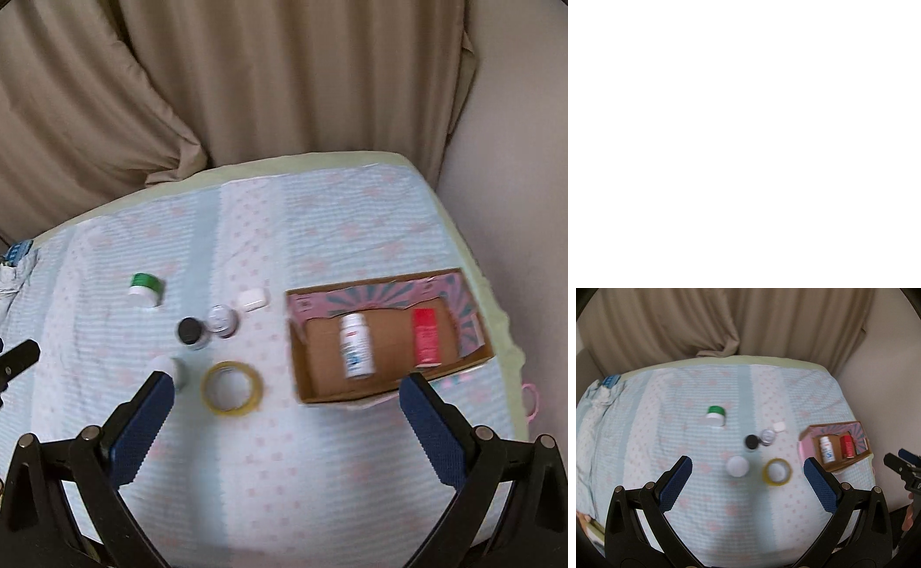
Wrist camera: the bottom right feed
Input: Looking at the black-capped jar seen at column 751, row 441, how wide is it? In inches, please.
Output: About 2.1 in.
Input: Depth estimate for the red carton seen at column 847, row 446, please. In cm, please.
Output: About 45.8 cm.
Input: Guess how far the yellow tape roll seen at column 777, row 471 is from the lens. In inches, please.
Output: About 17.2 in.
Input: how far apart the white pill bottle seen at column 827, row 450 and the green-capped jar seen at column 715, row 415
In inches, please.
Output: About 17.5 in.
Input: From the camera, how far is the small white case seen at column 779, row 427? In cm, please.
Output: About 52.7 cm.
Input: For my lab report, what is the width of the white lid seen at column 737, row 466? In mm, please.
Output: About 74 mm.
